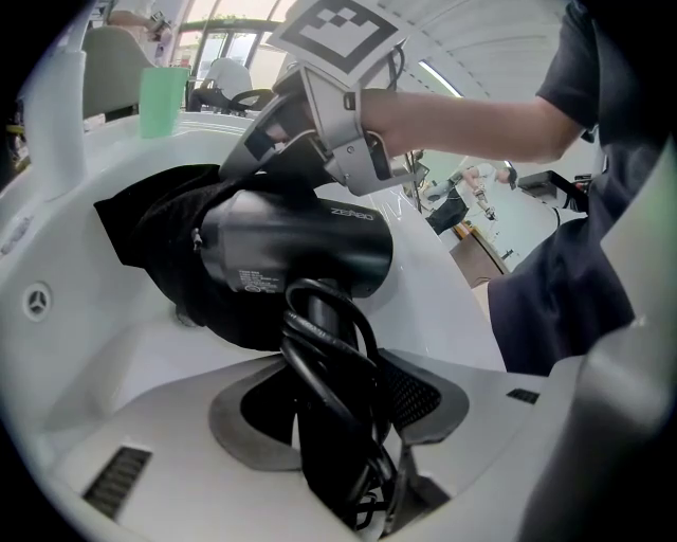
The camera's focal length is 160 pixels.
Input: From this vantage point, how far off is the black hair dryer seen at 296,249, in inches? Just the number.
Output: 3.9
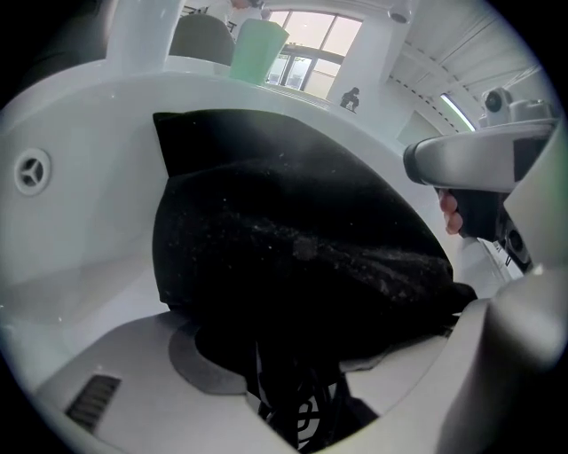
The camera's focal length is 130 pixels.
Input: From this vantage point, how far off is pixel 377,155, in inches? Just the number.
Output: 6.1
